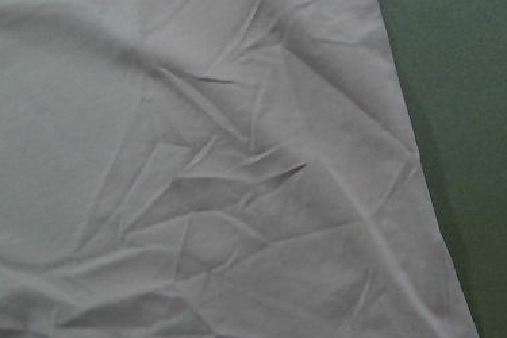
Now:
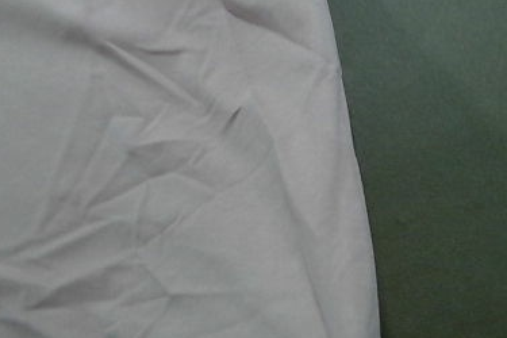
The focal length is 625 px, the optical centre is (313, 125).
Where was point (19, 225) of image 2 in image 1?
[60, 241]
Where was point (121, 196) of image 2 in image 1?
[159, 224]
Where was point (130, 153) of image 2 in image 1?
[173, 183]
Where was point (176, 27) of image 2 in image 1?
[228, 57]
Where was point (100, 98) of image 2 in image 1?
[148, 121]
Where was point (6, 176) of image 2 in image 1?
[51, 191]
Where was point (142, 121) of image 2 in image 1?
[187, 149]
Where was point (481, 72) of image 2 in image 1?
out of view
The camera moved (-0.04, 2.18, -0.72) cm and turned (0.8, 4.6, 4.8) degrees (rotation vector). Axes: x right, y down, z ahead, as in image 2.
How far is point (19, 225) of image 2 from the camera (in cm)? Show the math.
Same point in image 1: (60, 241)
Lens distortion: small
Without the rotation = (60, 241) rotated by (-0.8, -4.6, -4.8) degrees = (10, 278)
Disparity in y = 278 - 225 = 53 px
Pixels from centre = 278 - 125 = 153 px
Depth = (focal length * move down - pixels from centre * move ahead) / disparity = (625 * 2.18 - 153 * (-0.72)) / 53 = (1362.5 - (-110.16)) / 53 = 1472.66 / 53 = 27.8 cm
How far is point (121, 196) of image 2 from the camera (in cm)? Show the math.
Same point in image 1: (159, 224)
Lens distortion: small
Without the rotation = (159, 224) rotated by (-0.8, -4.6, -4.8) degrees = (114, 250)
Disparity in y = 250 - 196 = 54 px
Pixels from centre = 250 - 125 = 125 px
Depth = (focal length * move down - pixels from centre * move ahead) / disparity = (625 * 2.18 - 125 * (-0.72)) / 54 = (1362.5 - (-90)) / 54 = 1452.5 / 54 = 26.9 cm
